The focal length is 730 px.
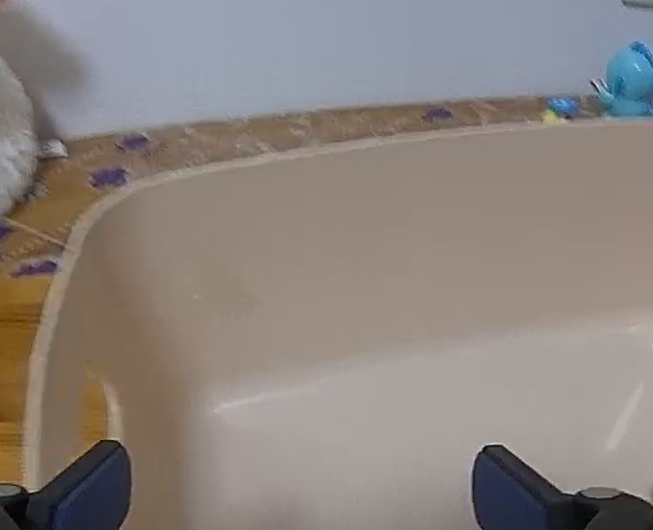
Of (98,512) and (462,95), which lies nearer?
(98,512)

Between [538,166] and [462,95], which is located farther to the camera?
[462,95]

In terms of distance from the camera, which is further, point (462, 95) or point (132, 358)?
point (462, 95)

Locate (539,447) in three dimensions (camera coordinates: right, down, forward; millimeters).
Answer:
(95, 81, 307)

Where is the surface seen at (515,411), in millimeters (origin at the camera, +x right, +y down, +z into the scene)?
(87, 67, 324)

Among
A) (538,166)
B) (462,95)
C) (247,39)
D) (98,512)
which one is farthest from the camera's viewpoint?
(462,95)

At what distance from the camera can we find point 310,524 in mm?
284

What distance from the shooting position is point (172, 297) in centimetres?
30.1

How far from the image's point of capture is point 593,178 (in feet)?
1.033

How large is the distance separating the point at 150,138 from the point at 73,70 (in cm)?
8.8

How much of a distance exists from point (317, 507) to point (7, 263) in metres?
0.281

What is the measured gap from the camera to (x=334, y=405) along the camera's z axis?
33.4 cm

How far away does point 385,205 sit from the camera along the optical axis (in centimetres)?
30.4

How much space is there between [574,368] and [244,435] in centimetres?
16.4

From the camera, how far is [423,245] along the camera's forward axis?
1.044 feet

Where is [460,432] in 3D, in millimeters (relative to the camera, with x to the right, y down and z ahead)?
(61, 75, 317)

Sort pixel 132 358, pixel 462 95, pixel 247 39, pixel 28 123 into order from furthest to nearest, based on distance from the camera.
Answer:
1. pixel 462 95
2. pixel 247 39
3. pixel 28 123
4. pixel 132 358

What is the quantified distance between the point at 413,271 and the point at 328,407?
0.074 m

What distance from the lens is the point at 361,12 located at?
0.570 meters

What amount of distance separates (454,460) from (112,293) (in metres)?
0.160

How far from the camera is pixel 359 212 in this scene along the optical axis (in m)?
0.303

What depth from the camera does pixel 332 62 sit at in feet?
1.949
